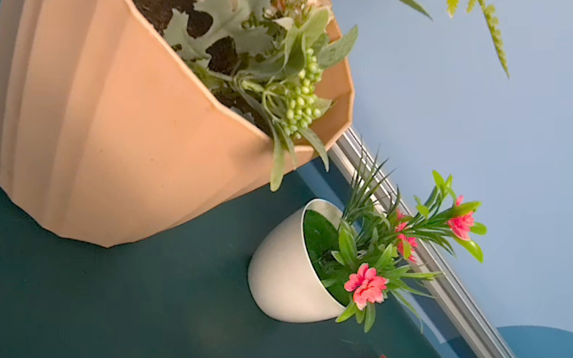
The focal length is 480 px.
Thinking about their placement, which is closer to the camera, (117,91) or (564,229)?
(117,91)

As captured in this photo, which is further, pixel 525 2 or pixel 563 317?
pixel 563 317

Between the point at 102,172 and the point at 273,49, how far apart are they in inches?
4.07

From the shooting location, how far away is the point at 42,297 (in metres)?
0.28

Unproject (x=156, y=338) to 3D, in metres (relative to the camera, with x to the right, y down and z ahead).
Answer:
(-0.094, 0.107, 0.330)

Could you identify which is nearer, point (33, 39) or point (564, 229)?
point (33, 39)

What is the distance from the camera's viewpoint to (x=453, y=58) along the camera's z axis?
0.50 m

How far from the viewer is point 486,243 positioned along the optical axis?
0.57 meters

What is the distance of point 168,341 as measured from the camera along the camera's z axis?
33.6 centimetres

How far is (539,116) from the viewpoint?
497mm

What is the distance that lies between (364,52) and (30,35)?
369 mm

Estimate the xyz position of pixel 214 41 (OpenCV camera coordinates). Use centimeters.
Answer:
(-3.6, -6.0, 23.7)

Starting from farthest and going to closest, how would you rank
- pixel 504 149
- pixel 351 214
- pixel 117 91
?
pixel 504 149 > pixel 351 214 > pixel 117 91

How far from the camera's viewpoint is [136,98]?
0.20m

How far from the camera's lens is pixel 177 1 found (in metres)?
0.26

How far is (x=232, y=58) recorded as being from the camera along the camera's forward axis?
0.829 feet

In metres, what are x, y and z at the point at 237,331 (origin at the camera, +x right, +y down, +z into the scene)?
(-0.042, 0.120, 0.388)

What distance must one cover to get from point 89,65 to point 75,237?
0.14 metres

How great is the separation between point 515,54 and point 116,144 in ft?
1.30

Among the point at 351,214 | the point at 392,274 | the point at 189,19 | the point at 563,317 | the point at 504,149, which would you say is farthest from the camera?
the point at 563,317

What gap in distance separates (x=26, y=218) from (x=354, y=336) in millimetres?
347

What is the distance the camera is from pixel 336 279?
0.38m

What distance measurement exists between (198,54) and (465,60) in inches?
13.14
